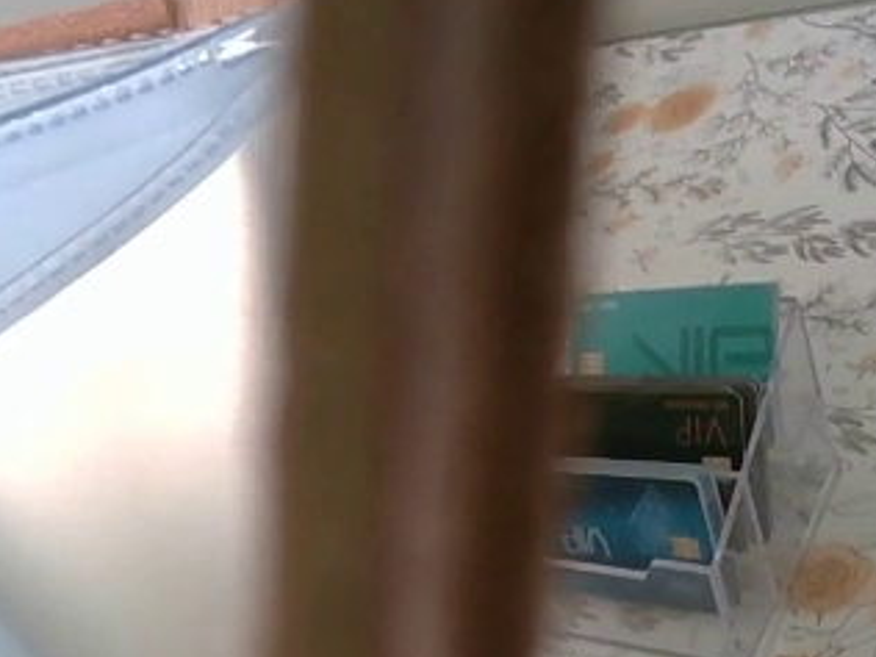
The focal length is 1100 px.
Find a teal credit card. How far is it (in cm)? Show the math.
Position in the image: (699, 328)
Edges: (673, 289), (673, 375)
Span in the image = 375 - 289 = 86 px
Physical span ≈ 3.2 cm
Distance = focal length · physical span / span in the image = 1100 · 3.2 / 86 = 40.9 cm
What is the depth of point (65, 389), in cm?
9.5
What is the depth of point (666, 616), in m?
0.40
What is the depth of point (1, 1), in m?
0.66
